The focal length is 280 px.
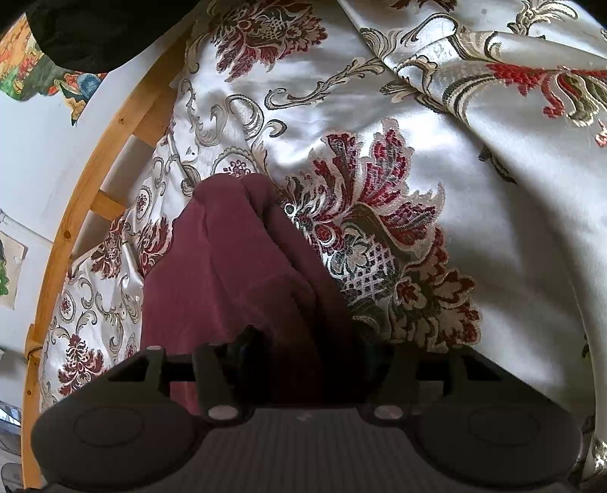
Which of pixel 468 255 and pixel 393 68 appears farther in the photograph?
pixel 393 68

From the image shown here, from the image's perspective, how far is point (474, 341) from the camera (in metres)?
0.110

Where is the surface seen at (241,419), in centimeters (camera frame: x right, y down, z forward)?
(-1.5, 3.6, 5.6)

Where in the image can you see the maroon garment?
(235,273)

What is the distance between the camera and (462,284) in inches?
4.55

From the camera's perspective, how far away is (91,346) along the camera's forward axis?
16.79 inches

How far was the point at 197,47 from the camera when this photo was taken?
0.991ft

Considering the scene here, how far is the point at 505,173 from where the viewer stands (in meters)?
0.084

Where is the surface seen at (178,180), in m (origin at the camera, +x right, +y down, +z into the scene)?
(-0.171, -0.111, 0.337)

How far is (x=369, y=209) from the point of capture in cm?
14.9

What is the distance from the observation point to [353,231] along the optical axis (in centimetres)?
17.5

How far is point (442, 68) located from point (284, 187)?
6.05 inches

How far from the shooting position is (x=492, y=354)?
3.99 inches

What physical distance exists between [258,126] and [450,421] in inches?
10.67

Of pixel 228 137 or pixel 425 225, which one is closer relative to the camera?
pixel 425 225

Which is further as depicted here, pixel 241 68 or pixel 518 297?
pixel 241 68

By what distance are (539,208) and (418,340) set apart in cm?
8.7

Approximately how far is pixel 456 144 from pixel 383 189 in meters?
0.048
